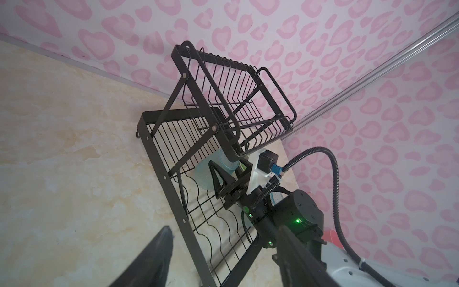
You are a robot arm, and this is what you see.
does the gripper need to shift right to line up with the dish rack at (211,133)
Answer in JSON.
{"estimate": false}

